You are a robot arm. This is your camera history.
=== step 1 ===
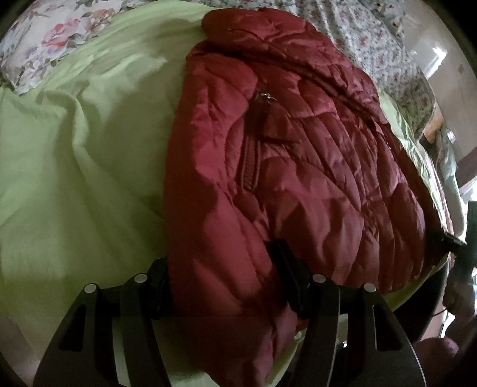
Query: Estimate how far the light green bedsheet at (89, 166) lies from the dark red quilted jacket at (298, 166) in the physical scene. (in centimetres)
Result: 17.8 cm
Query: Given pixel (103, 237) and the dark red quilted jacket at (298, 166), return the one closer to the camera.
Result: pixel (103, 237)
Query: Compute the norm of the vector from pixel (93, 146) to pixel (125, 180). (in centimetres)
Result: 5.3 cm
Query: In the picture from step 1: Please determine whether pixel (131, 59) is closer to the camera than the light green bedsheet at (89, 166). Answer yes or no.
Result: no
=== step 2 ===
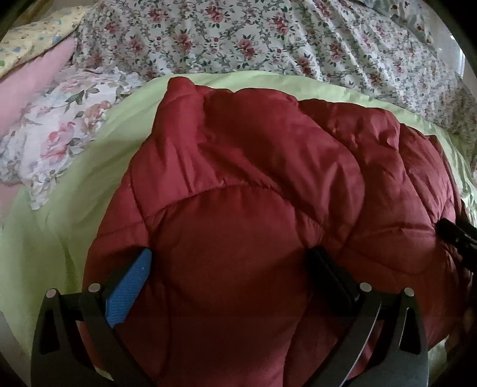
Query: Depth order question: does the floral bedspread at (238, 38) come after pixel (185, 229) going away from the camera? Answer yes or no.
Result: yes
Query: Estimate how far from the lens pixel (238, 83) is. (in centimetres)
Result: 33.3 cm
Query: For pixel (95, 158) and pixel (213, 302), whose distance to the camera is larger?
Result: pixel (95, 158)
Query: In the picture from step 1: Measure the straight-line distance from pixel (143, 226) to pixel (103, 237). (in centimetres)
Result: 3.2 cm
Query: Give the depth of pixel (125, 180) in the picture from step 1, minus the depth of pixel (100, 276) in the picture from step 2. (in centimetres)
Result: 4.4 cm
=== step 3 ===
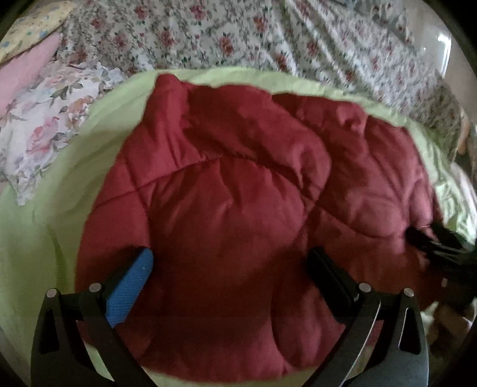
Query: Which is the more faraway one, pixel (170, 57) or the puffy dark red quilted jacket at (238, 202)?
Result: pixel (170, 57)
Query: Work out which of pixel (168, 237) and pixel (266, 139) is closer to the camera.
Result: pixel (168, 237)
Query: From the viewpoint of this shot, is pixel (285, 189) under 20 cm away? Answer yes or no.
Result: yes
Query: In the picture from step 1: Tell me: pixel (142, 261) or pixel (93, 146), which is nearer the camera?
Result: pixel (142, 261)
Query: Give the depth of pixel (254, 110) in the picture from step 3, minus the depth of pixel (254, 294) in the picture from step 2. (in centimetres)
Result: 7.1 cm
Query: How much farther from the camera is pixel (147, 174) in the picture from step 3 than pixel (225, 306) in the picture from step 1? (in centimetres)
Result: 4.9 cm
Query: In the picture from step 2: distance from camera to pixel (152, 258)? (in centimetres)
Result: 10.2 cm
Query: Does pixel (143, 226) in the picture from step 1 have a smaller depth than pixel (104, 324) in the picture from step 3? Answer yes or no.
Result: no
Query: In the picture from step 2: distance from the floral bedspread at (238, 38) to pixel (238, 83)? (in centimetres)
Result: 12.5 cm
